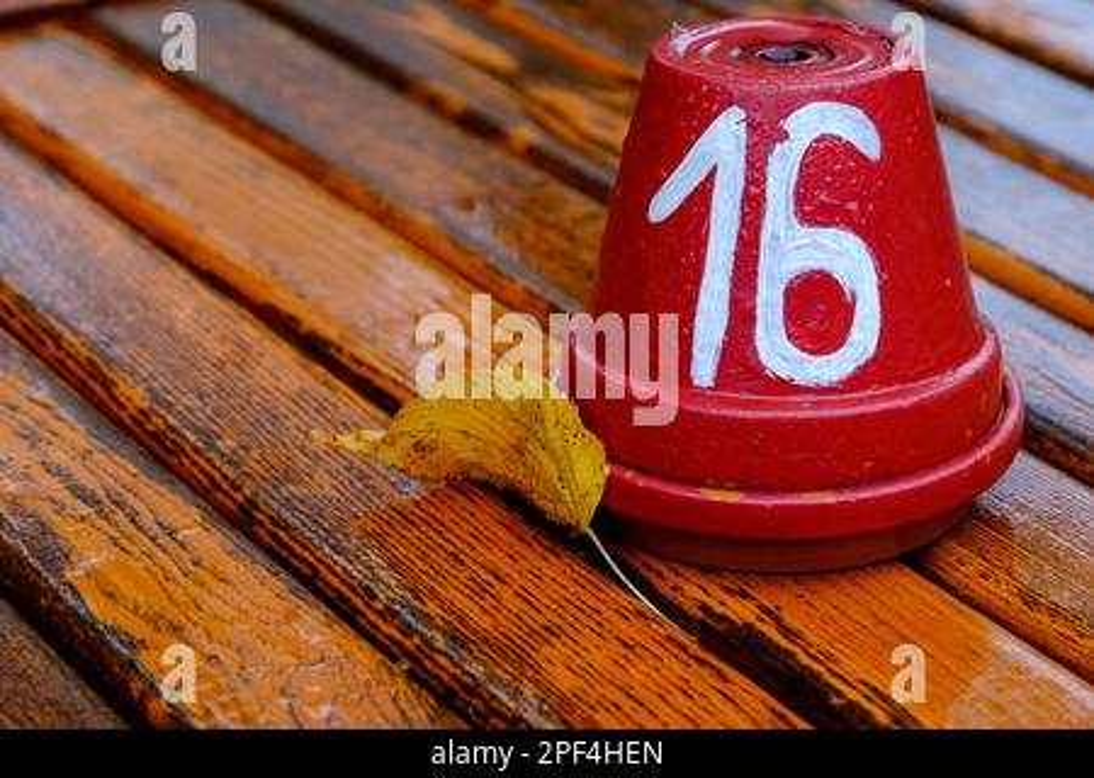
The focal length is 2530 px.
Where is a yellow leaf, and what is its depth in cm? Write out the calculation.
Pixel: (499, 446)
Edges: (331, 438), (606, 465)
Apparent span = √((606 − 331)² + (465 − 438)²) = 276 px
Actual span ≈ 6.7 cm
Depth = focal length × actual span ÷ apparent span = 2530 × 6.7 ÷ 276 = 61.4 cm
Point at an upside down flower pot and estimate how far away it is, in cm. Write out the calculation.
Pixel: (793, 307)
Edges: (764, 20), (822, 565)
Apparent span = √((822 − 764)² + (565 − 20)²) = 548 px
Actual span ≈ 12.8 cm
Depth = focal length × actual span ÷ apparent span = 2530 × 12.8 ÷ 548 = 59.1 cm
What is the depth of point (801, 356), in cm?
58.7
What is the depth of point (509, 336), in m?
0.724
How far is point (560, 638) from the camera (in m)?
0.586
